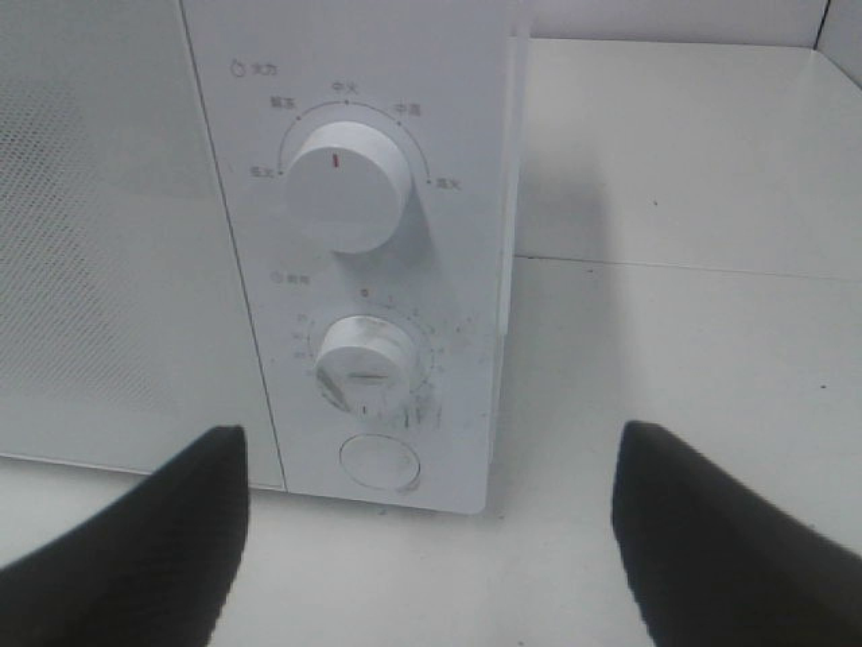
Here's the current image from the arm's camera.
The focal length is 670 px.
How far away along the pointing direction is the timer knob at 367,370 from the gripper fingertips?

~114 millimetres

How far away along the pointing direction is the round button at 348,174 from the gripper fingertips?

~95 millimetres

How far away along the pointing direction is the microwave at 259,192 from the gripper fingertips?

~121 millimetres

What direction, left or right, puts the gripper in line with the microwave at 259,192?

left

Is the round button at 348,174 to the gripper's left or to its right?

left

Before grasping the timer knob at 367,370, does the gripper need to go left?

yes

